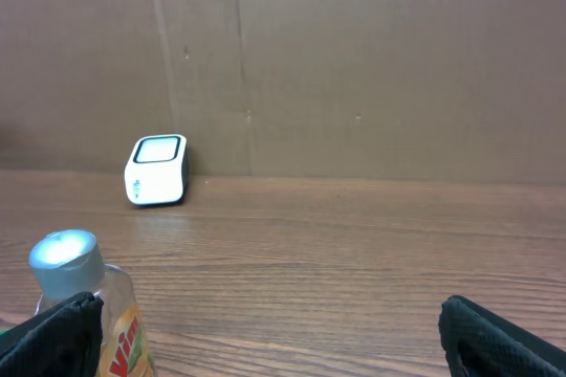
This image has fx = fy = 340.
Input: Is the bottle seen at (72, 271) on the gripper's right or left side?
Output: Left
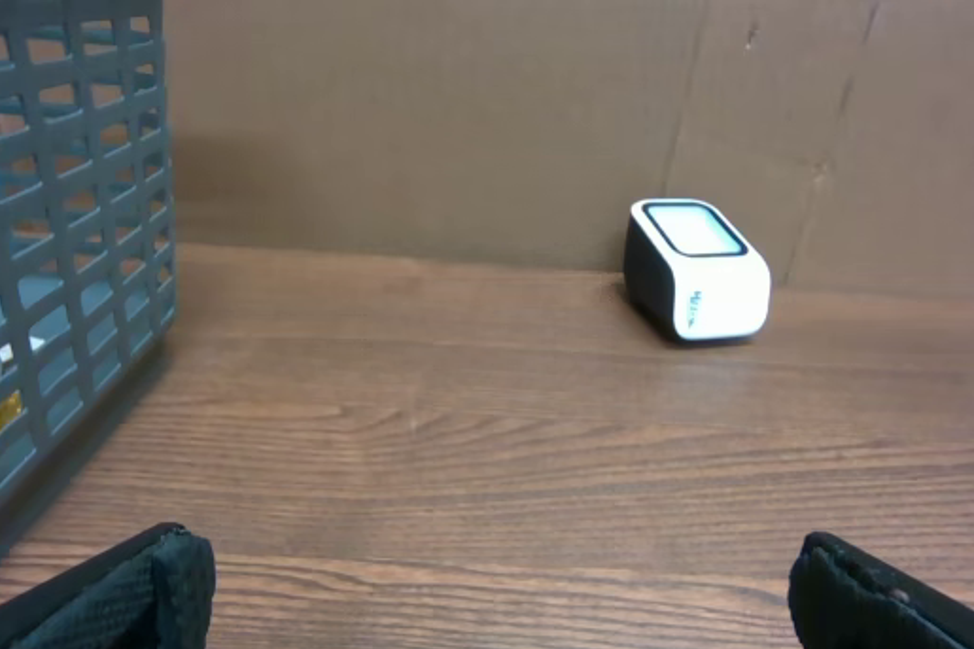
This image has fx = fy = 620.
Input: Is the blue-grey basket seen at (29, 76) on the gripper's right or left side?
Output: Left
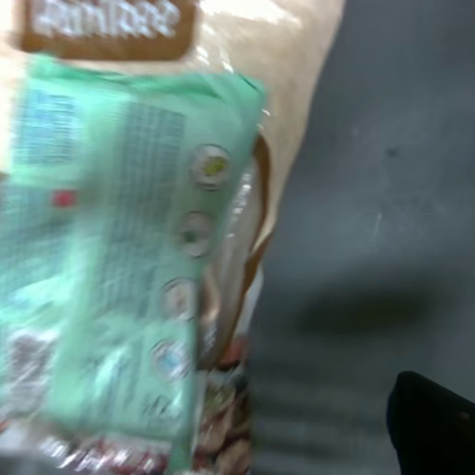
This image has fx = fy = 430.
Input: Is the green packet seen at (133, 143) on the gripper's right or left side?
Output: Left
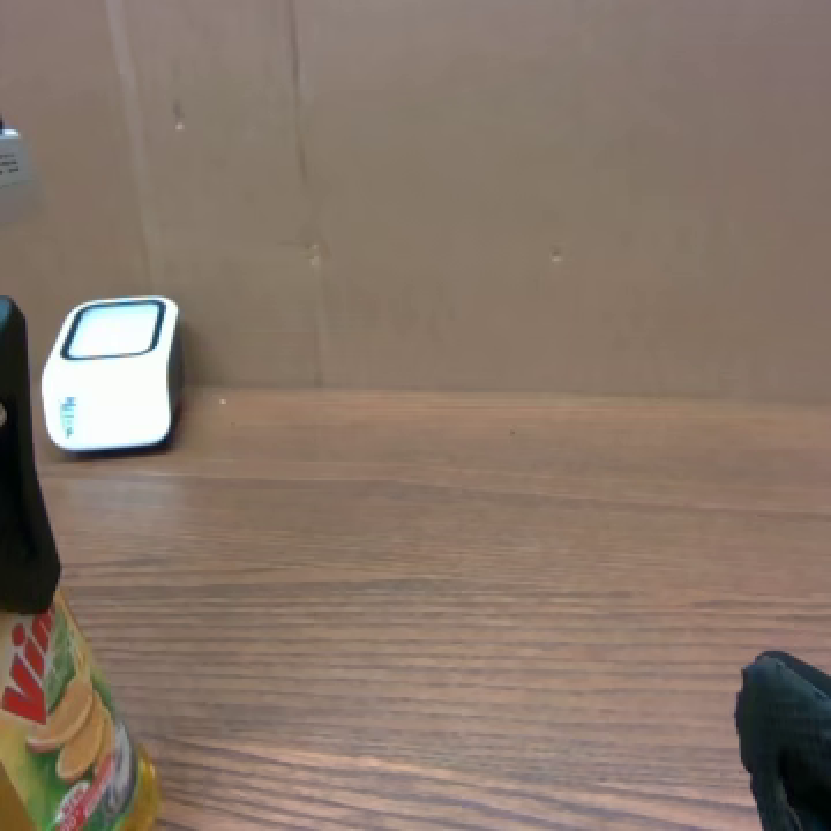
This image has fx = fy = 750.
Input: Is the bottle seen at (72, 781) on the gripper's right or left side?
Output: Left
